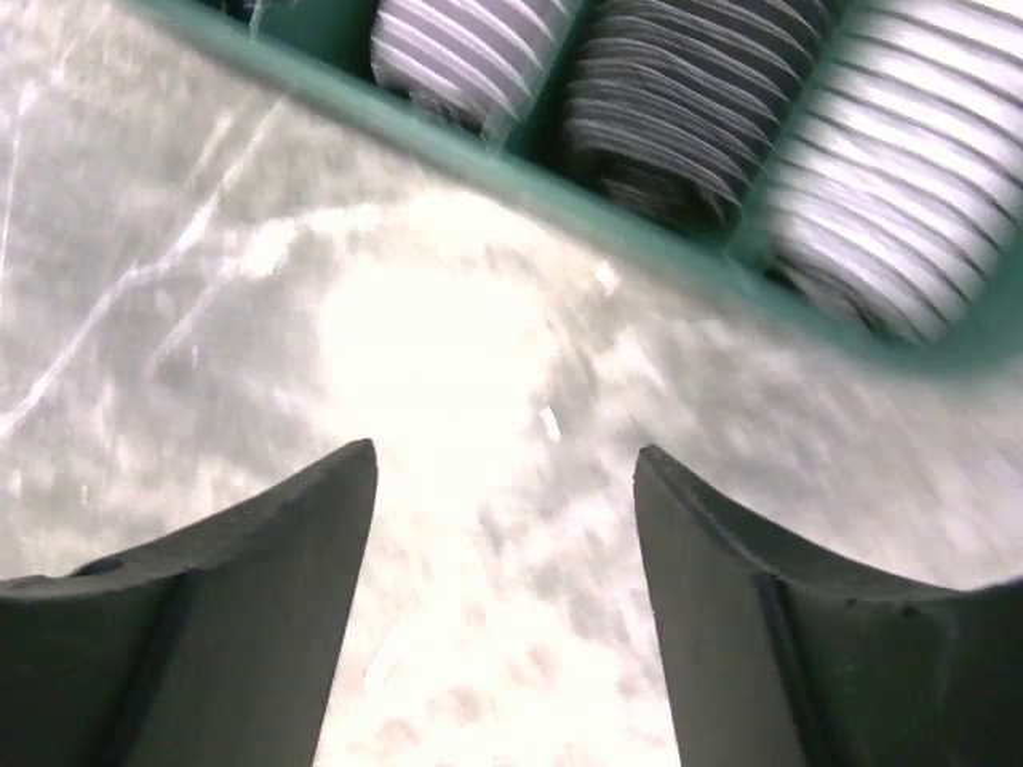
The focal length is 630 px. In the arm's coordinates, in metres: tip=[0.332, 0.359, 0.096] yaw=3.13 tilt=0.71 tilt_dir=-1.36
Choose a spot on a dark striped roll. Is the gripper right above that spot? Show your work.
Dark striped roll: pixel (683, 87)
Spot straight below the gripper: (552, 390)
Error right in the image ≈ 0.039 m
Error up in the image ≈ 0.085 m
Image right, in the arm's axes = (cos(yaw), sin(yaw)) = (cos(3.13), sin(3.13)) = (-1.000, 0.012)
Image up, in the arm's axes = (-sin(yaw), cos(yaw)) = (-0.012, -1.000)
Move = error right * image right + error up * image up = 0.039 * (-1.000, 0.012) + 0.085 * (-0.012, -1.000) = (-0.040, -0.085) m
Goal = tip + move = (0.332, 0.359) + (-0.040, -0.085) = (0.292, 0.274) m
Length of the move = sqrt((-0.040)^2 + (-0.085)^2) = 0.094 m
Lined up (within 0.02 m)? 0.094 >= 0.02, so no
